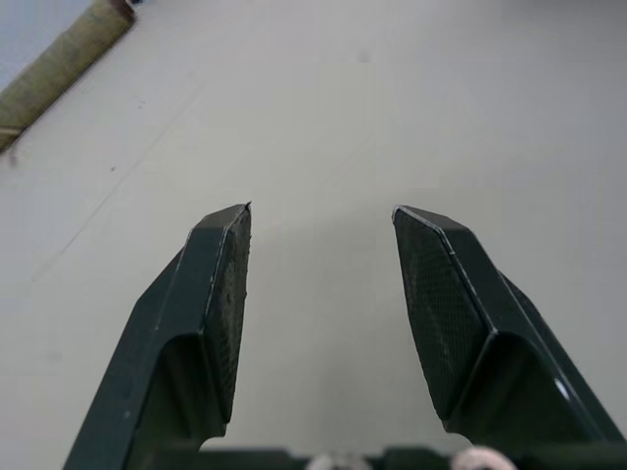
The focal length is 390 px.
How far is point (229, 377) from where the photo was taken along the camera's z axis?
0.236ft

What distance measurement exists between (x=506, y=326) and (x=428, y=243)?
0.077 feet

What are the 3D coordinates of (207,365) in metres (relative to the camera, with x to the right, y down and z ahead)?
(-0.017, 0.021, 0.060)

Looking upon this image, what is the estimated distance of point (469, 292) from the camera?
62mm

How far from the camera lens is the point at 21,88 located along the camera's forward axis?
19.87 inches

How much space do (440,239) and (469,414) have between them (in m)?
0.031

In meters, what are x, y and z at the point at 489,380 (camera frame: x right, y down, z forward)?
(0.028, 0.024, 0.062)

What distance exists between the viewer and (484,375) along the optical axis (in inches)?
2.41

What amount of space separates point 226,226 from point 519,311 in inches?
2.08

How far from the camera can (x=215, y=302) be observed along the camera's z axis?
0.206ft

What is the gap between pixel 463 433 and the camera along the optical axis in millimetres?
69

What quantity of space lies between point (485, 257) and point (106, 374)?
0.211 ft

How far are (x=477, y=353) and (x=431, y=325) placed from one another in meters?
0.016

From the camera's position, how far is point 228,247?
0.073 m

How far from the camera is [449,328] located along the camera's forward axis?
2.65 inches

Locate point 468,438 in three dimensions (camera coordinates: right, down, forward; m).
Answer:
(0.028, 0.037, 0.068)

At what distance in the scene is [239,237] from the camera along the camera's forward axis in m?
0.082
